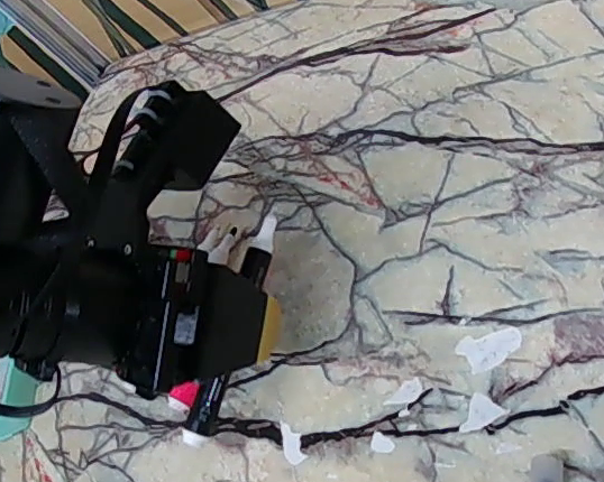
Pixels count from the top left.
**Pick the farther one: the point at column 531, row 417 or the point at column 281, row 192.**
point at column 281, row 192

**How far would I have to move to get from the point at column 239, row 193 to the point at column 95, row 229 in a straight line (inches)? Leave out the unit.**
10.0

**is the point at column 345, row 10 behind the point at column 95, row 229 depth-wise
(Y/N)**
Y

